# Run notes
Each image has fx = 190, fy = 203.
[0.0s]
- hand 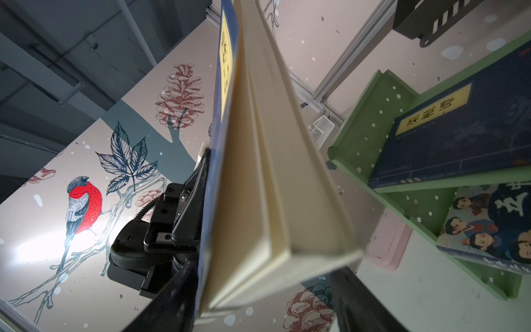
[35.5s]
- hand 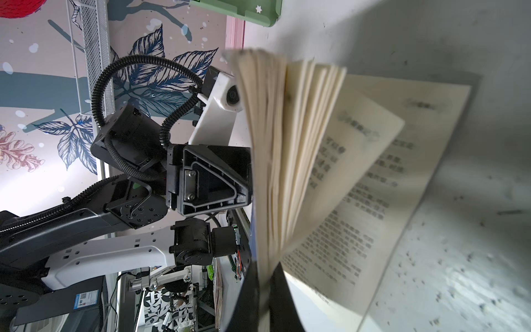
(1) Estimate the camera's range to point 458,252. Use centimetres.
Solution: 9.7 cm
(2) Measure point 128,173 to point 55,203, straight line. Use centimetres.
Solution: 59.4 cm
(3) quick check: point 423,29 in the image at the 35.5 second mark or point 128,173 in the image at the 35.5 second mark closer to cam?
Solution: Point 423,29 in the image at the 35.5 second mark
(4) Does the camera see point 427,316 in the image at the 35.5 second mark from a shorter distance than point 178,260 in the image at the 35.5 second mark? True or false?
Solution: True
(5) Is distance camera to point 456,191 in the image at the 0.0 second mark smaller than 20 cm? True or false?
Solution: False
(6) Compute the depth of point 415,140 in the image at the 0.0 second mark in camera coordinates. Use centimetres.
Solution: 24.2 cm
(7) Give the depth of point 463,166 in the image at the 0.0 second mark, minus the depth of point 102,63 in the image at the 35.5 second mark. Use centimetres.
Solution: -33.4 cm
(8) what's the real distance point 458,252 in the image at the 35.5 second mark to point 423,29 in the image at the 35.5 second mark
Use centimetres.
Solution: 11.7 cm
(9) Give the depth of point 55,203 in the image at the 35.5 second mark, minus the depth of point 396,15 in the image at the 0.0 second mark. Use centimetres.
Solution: 25.7 cm
